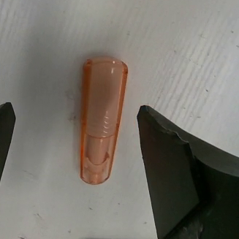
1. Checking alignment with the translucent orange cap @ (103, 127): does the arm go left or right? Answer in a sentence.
I'd say right.
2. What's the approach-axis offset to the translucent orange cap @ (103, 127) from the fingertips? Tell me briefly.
Something like 0.3 inches.
